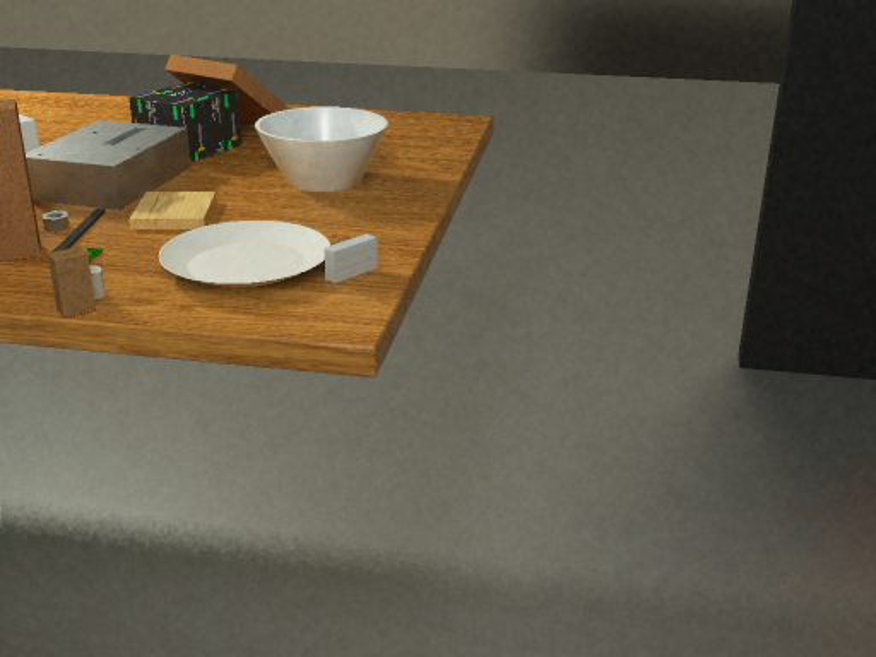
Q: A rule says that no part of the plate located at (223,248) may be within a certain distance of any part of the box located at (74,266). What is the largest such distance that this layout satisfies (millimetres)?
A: 77
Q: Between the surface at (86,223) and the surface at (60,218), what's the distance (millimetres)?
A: 27
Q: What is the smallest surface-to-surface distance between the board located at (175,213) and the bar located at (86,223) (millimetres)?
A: 40
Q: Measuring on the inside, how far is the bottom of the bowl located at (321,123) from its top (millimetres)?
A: 68
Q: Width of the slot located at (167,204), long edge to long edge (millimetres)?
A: 32
